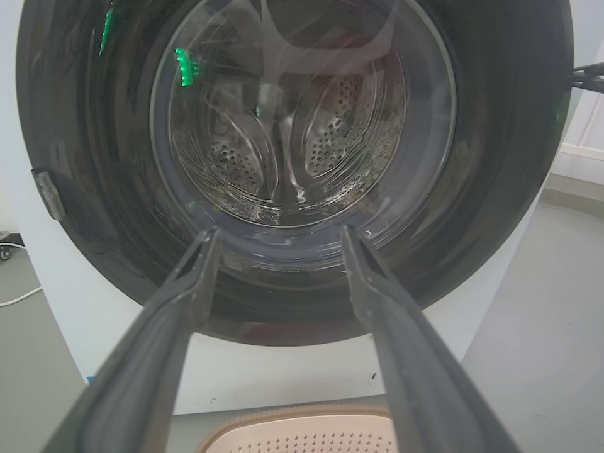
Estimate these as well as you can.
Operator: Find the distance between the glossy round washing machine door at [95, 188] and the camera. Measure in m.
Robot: 0.279
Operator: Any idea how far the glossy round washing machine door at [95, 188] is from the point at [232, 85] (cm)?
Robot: 17.0
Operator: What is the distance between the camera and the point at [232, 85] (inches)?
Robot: 12.5
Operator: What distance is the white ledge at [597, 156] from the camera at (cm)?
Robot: 151.8
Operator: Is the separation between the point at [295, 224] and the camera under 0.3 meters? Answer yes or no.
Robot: No
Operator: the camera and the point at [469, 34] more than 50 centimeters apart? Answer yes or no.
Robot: No
